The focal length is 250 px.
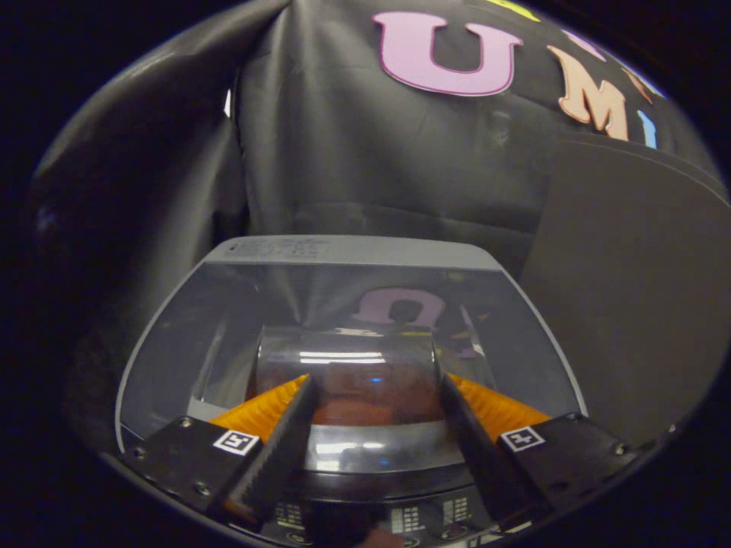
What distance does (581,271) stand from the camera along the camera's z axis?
1.083ft

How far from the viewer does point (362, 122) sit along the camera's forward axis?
27.3cm

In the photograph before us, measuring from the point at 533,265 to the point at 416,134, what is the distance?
31.2 cm

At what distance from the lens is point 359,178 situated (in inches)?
12.56

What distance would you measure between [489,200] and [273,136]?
0.326m

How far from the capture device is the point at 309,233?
14.30 inches

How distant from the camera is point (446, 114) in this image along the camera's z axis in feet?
0.835

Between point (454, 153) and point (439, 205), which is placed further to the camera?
point (439, 205)

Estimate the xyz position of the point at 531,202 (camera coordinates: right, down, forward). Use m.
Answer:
(0.253, -0.130, 0.308)

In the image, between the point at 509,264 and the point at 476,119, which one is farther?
the point at 509,264

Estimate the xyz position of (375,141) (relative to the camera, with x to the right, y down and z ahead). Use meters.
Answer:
(0.009, -0.202, 0.289)

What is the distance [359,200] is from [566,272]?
1.303 ft

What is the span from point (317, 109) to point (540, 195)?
356 millimetres

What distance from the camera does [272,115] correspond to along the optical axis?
0.261 meters

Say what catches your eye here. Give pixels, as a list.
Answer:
- washing machine [355,251]

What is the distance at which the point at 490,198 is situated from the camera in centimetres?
31.6

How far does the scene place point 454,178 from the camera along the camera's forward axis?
1.009 feet
